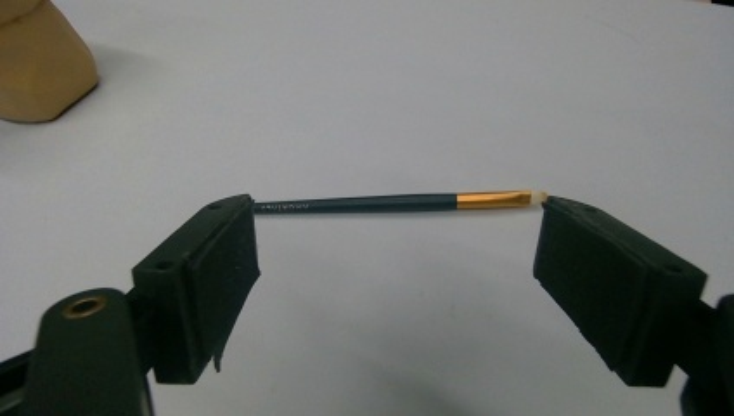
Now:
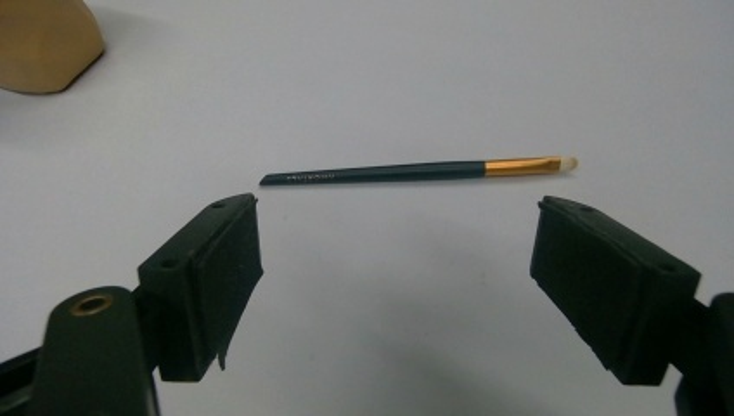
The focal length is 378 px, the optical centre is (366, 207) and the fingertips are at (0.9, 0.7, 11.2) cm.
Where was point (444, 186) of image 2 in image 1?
[417, 218]
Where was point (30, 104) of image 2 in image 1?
[18, 132]
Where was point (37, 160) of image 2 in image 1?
[19, 185]
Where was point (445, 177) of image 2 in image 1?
[418, 209]
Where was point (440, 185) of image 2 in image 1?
[413, 217]
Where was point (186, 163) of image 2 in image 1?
[166, 191]
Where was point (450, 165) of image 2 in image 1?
[424, 197]
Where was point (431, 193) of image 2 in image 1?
[404, 224]
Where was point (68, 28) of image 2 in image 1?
[62, 61]
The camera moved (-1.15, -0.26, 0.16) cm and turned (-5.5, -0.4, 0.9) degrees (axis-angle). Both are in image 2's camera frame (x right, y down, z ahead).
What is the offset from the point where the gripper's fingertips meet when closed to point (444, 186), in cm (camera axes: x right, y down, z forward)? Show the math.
In image 1: (417, 218)
Lens distortion: small
Without the rotation = (417, 218) rotated by (5.5, 0.4, -0.9) degrees = (420, 181)
Parallax in x = 420 - 444 = -24 px
Pixels from centre = 420 - 366 = 54 px
Depth = (focal length * move right - pixels from centre * move ahead) / parallax = (378 * (-1.15) - 54 * 0.16) / (-24) = (-434.7 - 8.64) / (-24) = -443.34 / (-24) = 18.5 cm
Right of the camera = (x - centre x) * depth / focal length = (444 - 366) * 18.5 / 378 = 3.8 cm
Down from the camera = (y - centre y) * depth / focal length = (186 - 207) * 18.5 / 378 = -1.0 cm
Offset = (right, down, depth) - fingertips = (3.8, -1.0, 18.5) - (0.9, 0.7, 11.2) = (2.9, -1.7, 7.3) cm
Between the fingers? no
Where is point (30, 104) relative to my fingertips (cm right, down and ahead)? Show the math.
In image 1: (18, 132)
Lens distortion: small
Without the rotation = (18, 132) rotated by (5.5, 0.4, -0.9) degrees = (13, 100)
Parallax in x = 13 - 30 = -17 px
Pixels from centre = 13 - 366 = -353 px
Depth = (focal length * move right - pixels from centre * move ahead) / parallax = (378 * (-1.15) - (-353) * 0.16) / (-17) = (-434.7 - (-56.48)) / (-17) = -378.22 / (-17) = 22.2 cm
Right of the camera: about -20.0 cm
Down from the camera: about -6.1 cm
Offset = (right, down, depth) - fingertips = (-20.0, -6.1, 22.2) - (0.9, 0.7, 11.2) = (-20.9, -6.8, 11.0) cm
Between the fingers? no
